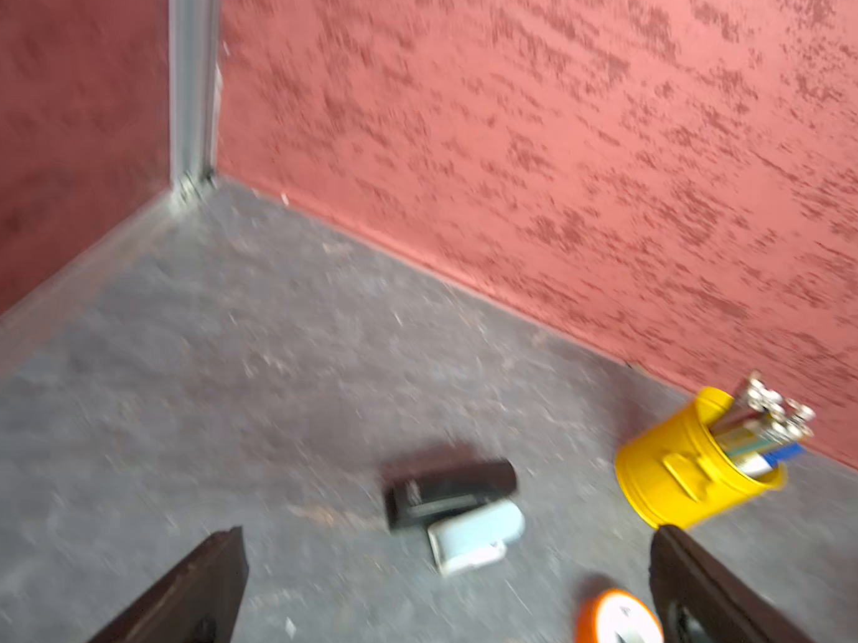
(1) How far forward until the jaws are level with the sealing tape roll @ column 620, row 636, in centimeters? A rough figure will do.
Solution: 12 centimeters
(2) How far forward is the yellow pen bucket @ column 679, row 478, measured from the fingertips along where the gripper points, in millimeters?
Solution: 216 millimeters
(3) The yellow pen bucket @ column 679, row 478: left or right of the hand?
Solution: right
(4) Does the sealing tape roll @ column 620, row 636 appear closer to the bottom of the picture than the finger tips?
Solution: yes
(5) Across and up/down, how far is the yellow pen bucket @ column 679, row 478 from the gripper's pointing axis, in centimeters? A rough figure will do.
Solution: right by 22 centimeters, down by 21 centimeters
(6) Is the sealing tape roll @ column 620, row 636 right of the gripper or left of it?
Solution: right
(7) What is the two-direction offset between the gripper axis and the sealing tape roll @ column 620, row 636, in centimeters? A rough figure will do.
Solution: right by 14 centimeters, down by 28 centimeters
